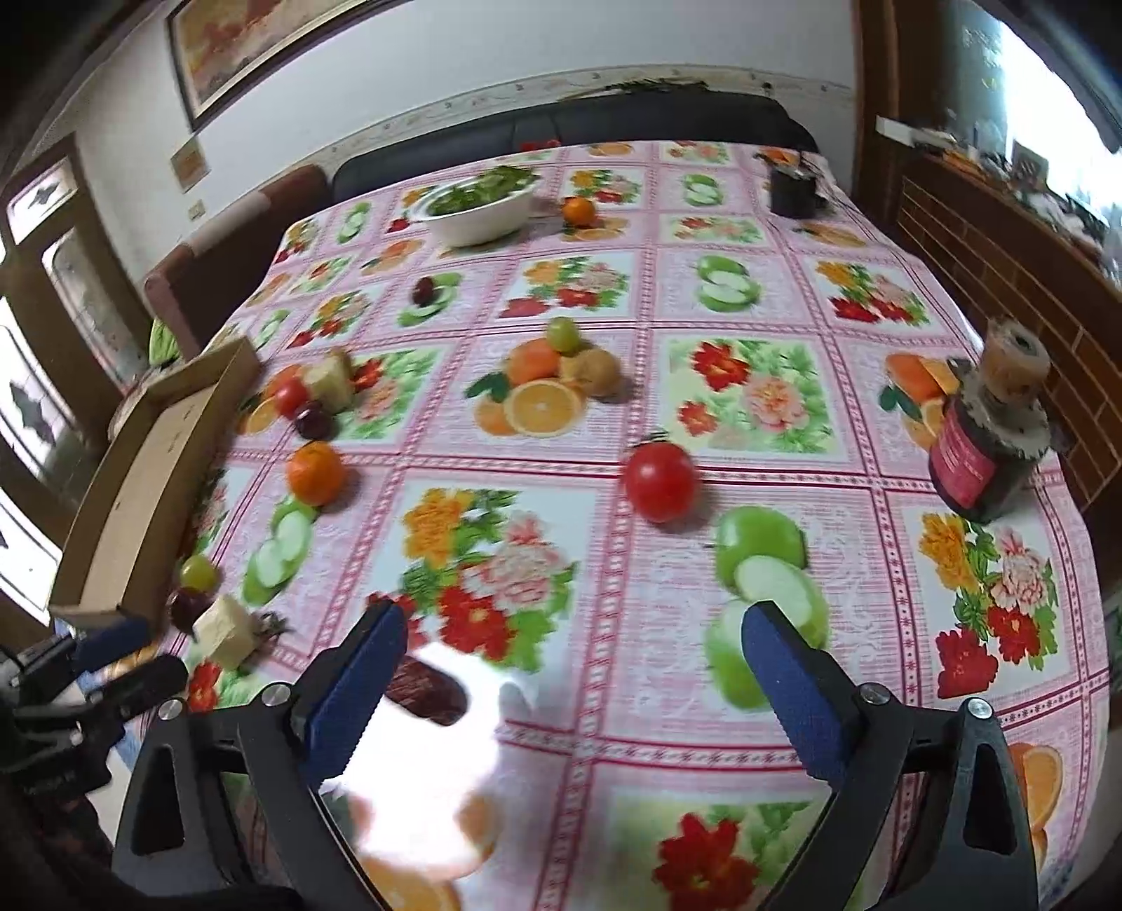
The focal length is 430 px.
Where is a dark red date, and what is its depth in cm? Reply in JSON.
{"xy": [424, 690], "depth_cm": 13.3}
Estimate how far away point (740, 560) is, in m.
0.16
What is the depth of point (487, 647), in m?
0.16
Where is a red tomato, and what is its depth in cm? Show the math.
Position in the image: (659, 479)
Endpoints: (638, 443), (684, 518)
Size in pixels = √((684 - 638)² + (518 - 443)²) = 88 px
Physical size ≈ 3.6 cm
Depth = focal length · physical size / size in pixels = 430 · 3.6 / 88 = 17.6 cm
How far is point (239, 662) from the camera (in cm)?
15.5
